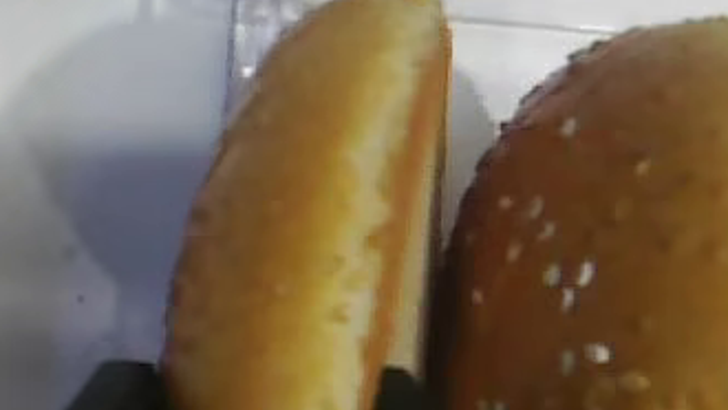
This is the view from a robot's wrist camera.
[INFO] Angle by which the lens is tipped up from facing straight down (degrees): 9°
